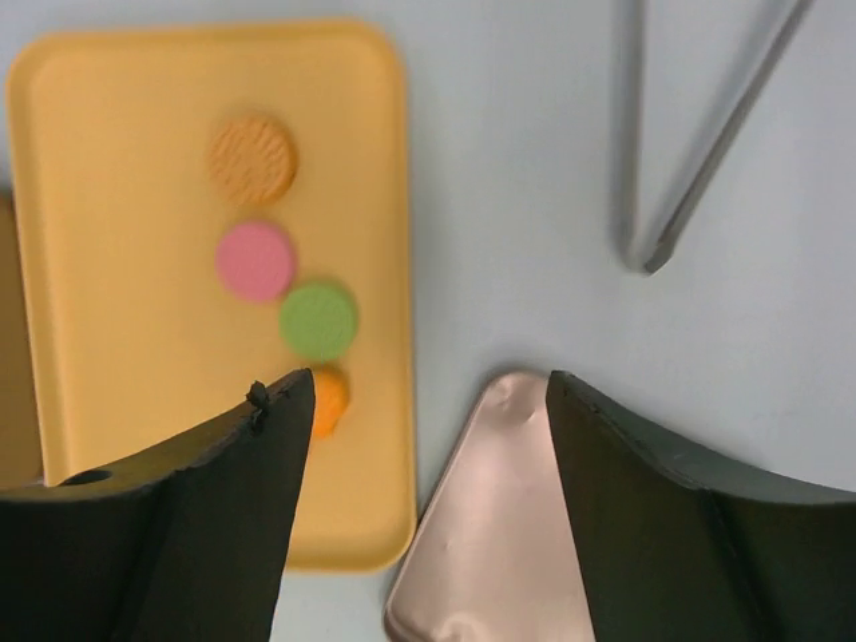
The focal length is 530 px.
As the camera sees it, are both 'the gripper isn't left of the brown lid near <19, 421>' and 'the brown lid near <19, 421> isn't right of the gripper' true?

Yes

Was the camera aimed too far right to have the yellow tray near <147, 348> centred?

Yes

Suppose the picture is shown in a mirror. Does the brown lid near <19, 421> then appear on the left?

No

